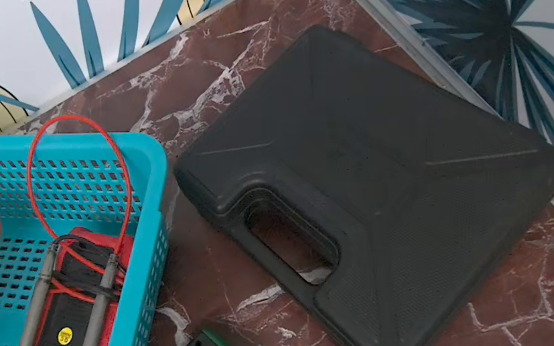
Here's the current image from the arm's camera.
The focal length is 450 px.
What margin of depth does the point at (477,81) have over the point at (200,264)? About 9.1 cm.
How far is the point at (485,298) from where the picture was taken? About 34.8 cm.
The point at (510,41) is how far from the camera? About 42.0 cm.
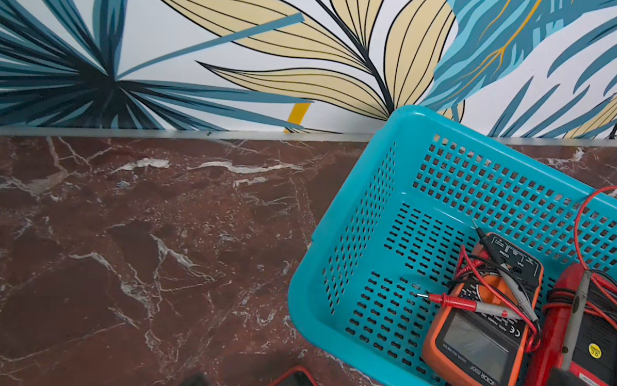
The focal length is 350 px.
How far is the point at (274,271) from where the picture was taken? About 37.5 cm.
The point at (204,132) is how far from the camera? About 49.7 cm.
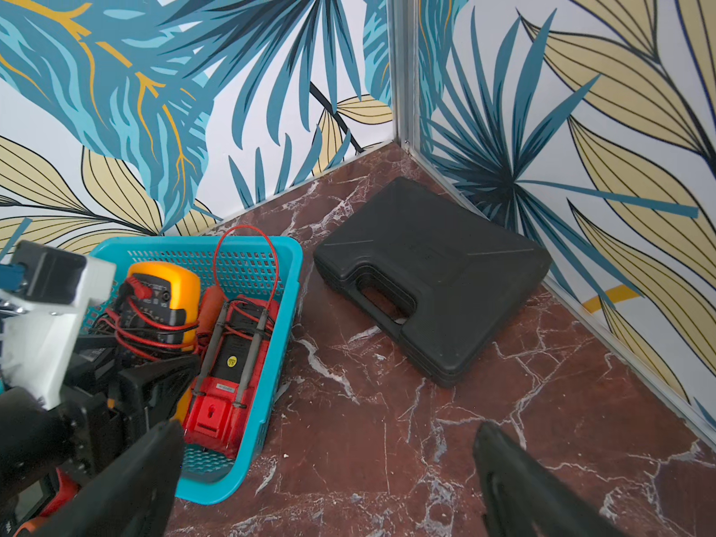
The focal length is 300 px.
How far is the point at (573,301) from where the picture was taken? About 45.9 cm.
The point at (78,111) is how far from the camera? About 38.6 cm.
